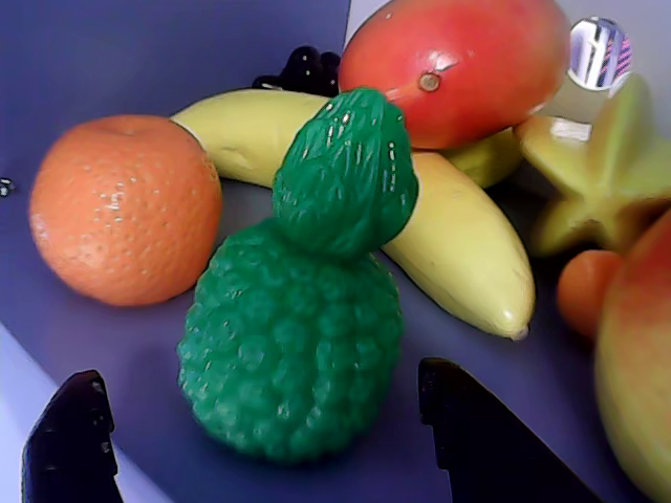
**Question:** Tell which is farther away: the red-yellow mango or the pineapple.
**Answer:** red-yellow mango

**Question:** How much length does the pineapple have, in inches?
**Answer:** 2.7

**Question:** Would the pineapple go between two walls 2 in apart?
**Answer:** yes

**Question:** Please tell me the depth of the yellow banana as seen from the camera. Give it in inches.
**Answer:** 7.2

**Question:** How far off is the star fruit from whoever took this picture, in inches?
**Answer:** 7.3

